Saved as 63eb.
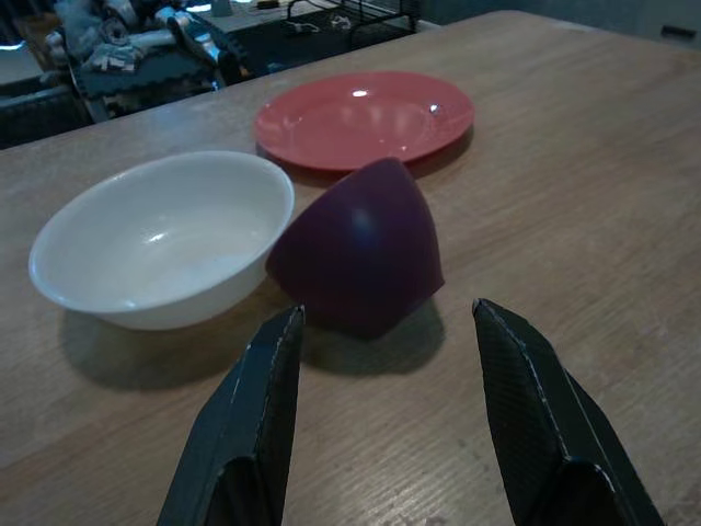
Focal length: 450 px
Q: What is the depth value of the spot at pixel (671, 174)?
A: 33.6 cm.
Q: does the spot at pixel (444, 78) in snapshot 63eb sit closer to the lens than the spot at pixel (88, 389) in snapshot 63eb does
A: No.
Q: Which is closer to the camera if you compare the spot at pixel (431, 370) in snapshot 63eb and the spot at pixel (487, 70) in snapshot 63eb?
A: The spot at pixel (431, 370) in snapshot 63eb.
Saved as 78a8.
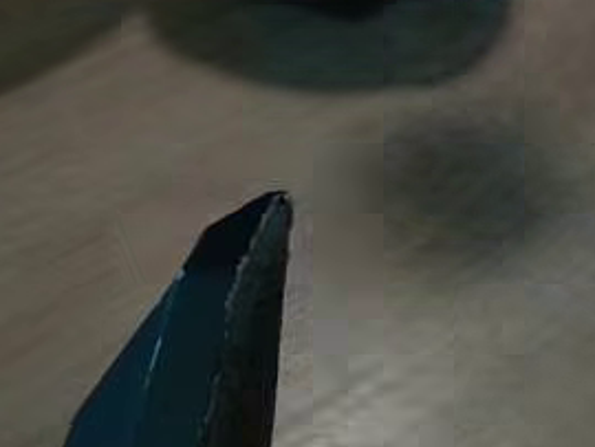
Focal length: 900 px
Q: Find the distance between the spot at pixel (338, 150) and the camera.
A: 20.1 cm.
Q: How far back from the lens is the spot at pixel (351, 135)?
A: 20.3 cm.
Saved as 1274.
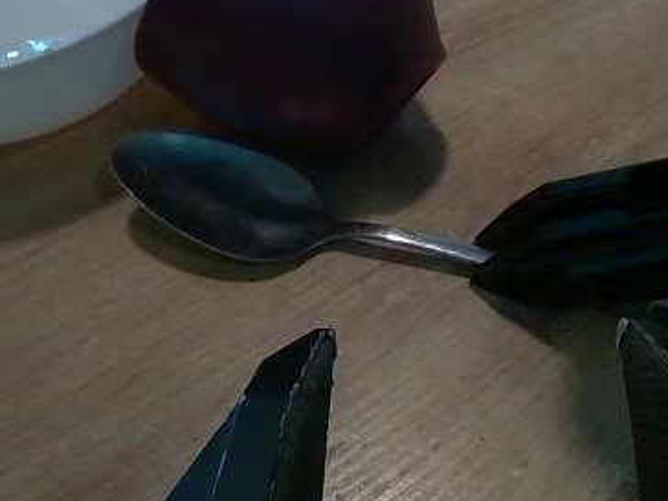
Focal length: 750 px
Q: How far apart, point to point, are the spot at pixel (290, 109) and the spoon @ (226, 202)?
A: 3.4 cm.
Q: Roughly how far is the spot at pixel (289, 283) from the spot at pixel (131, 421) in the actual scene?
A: 5.9 cm.
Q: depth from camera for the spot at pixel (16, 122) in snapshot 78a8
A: 20.7 cm.
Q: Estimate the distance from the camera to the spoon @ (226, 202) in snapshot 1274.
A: 23.0 cm.
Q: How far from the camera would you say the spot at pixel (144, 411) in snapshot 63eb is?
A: 21.5 cm.
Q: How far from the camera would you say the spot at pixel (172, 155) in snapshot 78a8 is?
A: 20.1 cm.
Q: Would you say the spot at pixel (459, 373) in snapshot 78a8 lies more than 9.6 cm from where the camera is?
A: Yes.
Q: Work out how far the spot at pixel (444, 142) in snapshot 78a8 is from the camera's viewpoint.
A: 20.2 cm.
